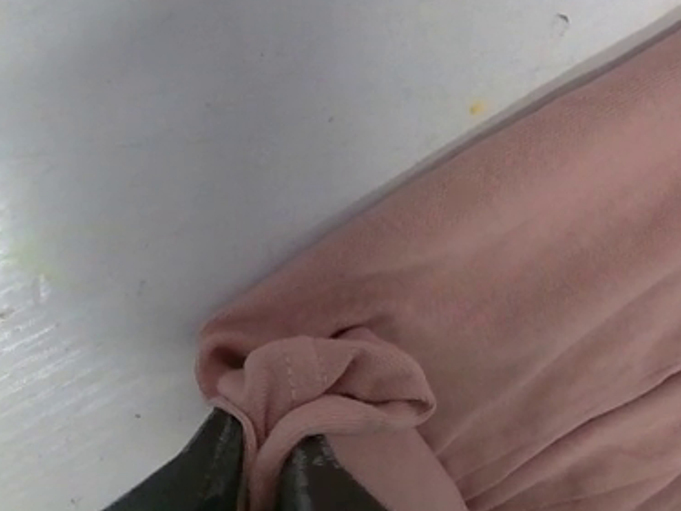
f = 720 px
Give me the range from the camera to the surface at (586, 157). Give it in cm. Digits only.
Answer:
15.4
Is the distance from the camera to the surface at (440, 278) greater than the distance to the surface at (607, 354)? Return a boolean.
Answer:
false
Guess how far the surface at (619, 488) is from the lens. Give it in cm. Digits only.
Answer:
21.6
If I drew a straight line from the surface at (440, 278) to the surface at (586, 157), how long would it be? Give it in cm. Digits only.
Answer:
3.9
The surface at (28, 117) closer than 6.6 cm to the lens? Return a boolean.
Answer:
false
What's the range from the camera to the surface at (377, 137)? Give it in cm. Digits only.
Answer:
14.3
distance camera the surface at (521, 0)
Give it in cm. Digits only.
Answer:
13.8
